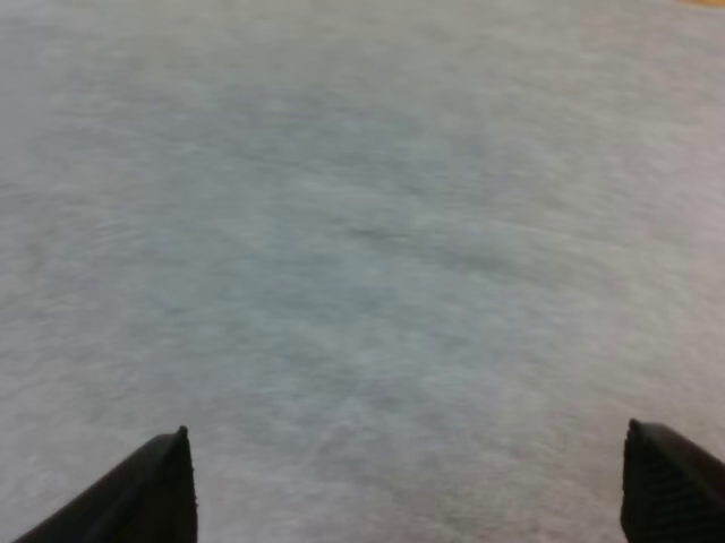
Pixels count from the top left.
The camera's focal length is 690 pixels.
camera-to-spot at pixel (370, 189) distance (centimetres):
38.2
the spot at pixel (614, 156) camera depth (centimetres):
39.2
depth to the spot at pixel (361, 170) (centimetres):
38.8
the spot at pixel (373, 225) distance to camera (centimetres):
37.1
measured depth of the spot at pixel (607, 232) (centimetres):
36.8
